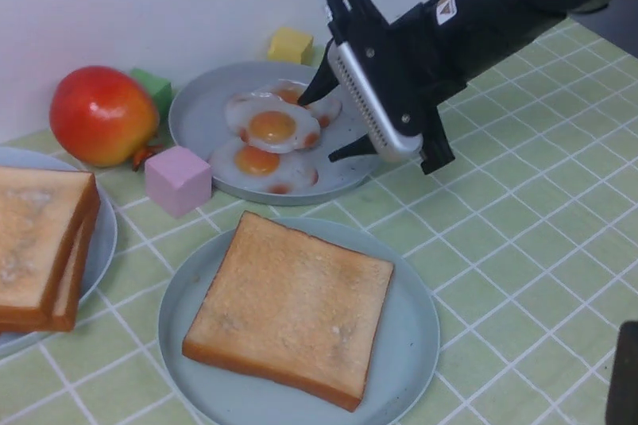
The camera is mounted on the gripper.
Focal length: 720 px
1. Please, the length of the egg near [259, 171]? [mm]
96 millimetres.
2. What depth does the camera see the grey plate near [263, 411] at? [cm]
46.2 centimetres.
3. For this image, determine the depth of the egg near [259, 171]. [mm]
623 millimetres.
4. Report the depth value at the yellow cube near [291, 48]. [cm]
74.2 centimetres.
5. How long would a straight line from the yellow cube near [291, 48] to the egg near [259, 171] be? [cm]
17.7 centimetres.
